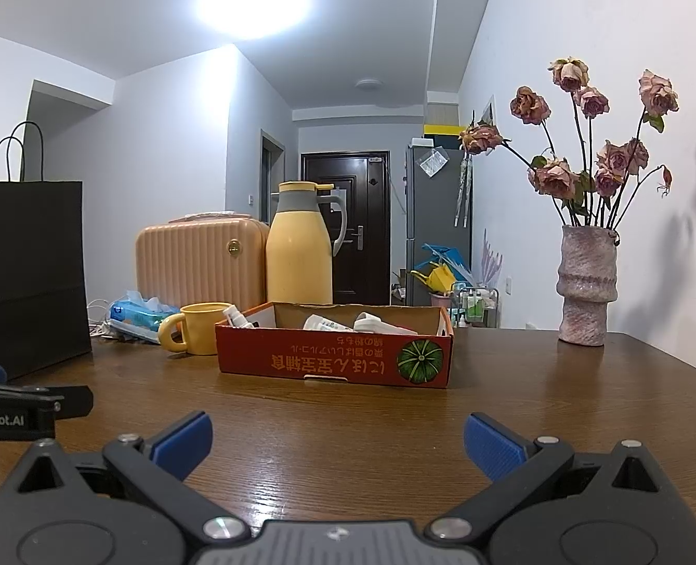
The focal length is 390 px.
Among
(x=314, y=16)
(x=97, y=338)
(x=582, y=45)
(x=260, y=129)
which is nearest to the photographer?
(x=97, y=338)

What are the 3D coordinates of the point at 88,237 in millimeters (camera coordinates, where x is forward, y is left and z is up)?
(3130, 2498, 504)

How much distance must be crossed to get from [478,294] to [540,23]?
149.6 cm

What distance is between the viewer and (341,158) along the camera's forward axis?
16.133ft

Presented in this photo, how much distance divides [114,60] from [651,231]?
12.878ft

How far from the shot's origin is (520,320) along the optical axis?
1761 mm

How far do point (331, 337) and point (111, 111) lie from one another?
150.82 inches

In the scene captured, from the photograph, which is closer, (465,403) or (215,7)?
(465,403)

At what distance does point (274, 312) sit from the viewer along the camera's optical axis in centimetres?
73.4

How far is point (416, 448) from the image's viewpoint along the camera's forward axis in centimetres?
32.5

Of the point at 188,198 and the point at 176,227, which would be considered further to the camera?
the point at 188,198

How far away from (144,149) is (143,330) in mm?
3005

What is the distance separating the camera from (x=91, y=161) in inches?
120.53

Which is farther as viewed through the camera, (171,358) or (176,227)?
(176,227)

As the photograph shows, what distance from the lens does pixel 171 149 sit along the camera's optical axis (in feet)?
9.667

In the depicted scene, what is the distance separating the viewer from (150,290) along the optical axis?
78.4 centimetres

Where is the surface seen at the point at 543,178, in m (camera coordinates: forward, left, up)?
(0.565, -0.321, 0.179)

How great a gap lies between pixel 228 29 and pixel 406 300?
9.456ft

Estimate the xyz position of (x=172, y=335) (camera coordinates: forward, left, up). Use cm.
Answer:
(64.2, 31.6, -9.0)

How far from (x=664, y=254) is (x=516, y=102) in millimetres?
457

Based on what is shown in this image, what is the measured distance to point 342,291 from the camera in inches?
197.52

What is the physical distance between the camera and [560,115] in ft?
3.910

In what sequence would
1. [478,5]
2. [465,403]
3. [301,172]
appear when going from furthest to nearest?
[301,172], [478,5], [465,403]
